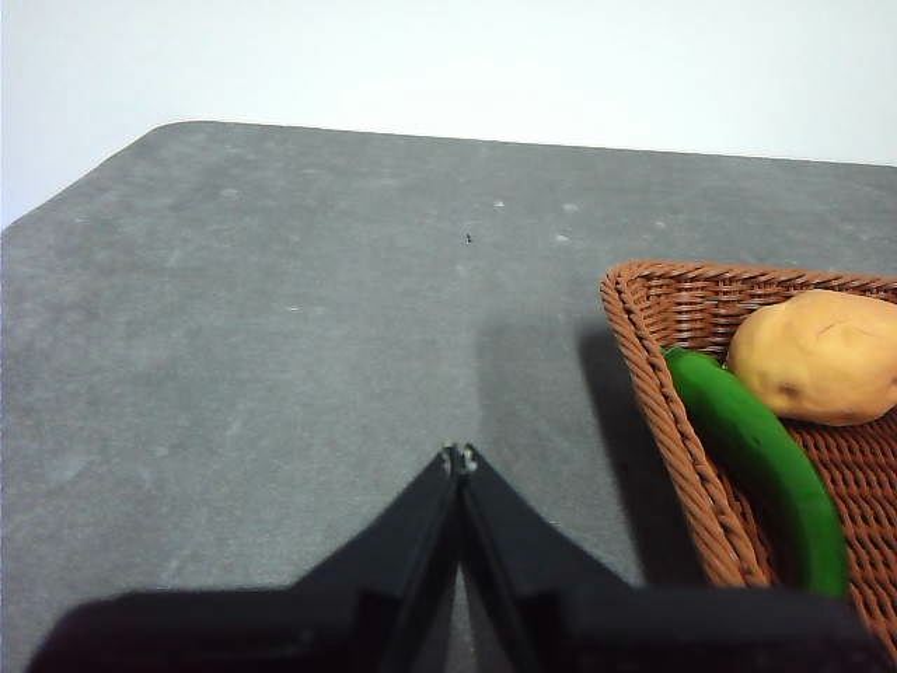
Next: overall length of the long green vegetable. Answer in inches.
4.9 inches

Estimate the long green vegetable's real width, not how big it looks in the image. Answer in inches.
1.1 inches

